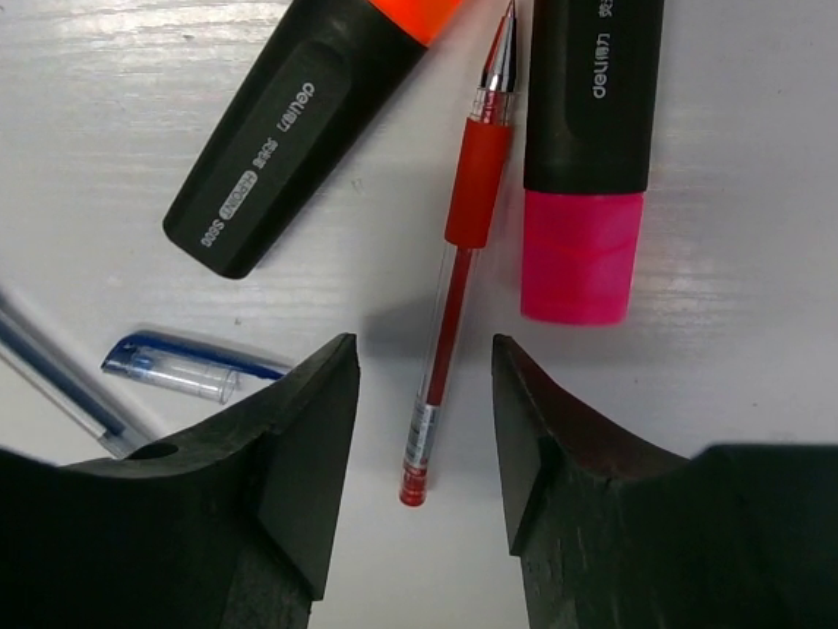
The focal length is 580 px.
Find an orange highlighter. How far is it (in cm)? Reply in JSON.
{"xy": [331, 91], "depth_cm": 11.8}
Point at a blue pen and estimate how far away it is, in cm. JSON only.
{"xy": [31, 354], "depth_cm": 15.8}
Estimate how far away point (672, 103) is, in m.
0.130
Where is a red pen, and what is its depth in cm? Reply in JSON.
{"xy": [462, 266], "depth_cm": 14.5}
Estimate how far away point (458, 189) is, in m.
0.134
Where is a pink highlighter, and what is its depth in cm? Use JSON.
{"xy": [591, 120], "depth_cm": 11.8}
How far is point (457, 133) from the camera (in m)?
0.135
